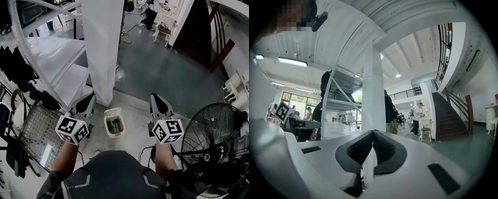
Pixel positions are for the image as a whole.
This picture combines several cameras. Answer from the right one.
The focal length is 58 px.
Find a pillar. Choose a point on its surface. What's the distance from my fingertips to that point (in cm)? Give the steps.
Where the fingertips would meet: at (369, 127), depth ~ 10.7 cm
Pillar: at (374, 90), depth ~ 69.7 cm
Forward = object depth - fingertip depth = 69.7 - 10.7 = 59.0 cm
Right of the fingertips ~ 1.4 cm
Down from the fingertips ~ -17.9 cm
Straight-line distance = sqrt(forward**2 + right**2 + down**2) = sqrt(59.0**2 + 1.4**2 + (-17.9)**2) = 61.7 cm
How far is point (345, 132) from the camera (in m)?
0.71
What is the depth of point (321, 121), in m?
0.44
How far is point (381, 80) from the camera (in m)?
0.86
